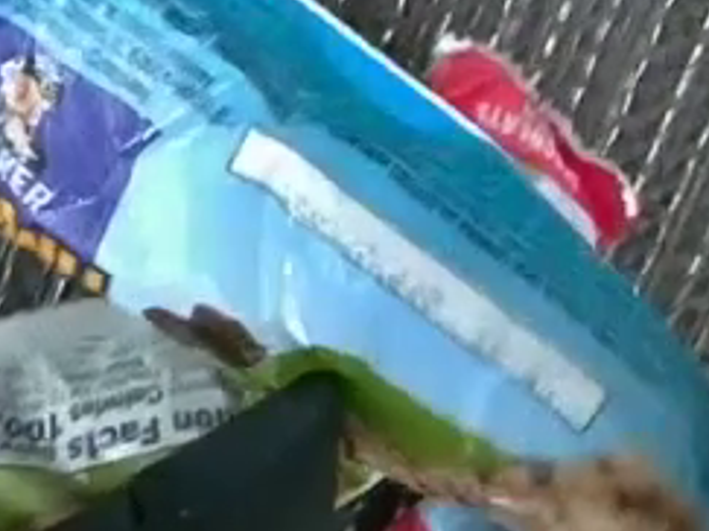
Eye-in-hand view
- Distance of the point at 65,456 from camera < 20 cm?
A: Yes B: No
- A
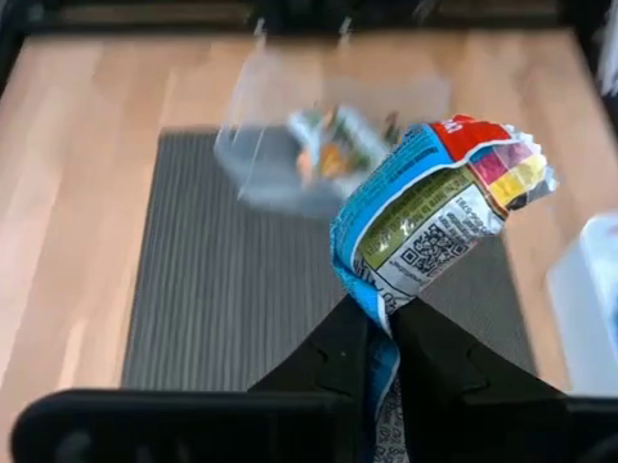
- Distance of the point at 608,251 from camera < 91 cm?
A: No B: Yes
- B
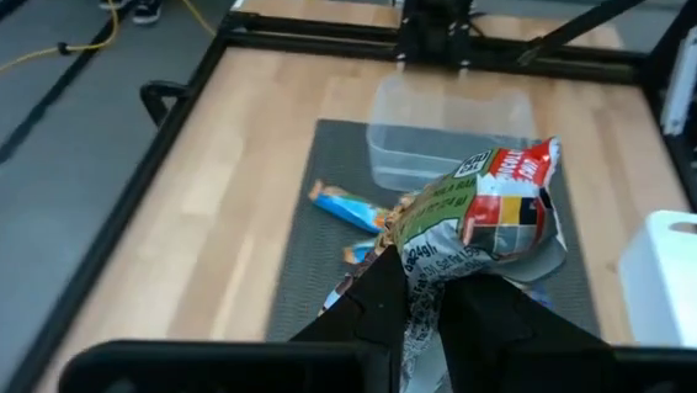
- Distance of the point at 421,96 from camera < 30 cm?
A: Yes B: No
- B
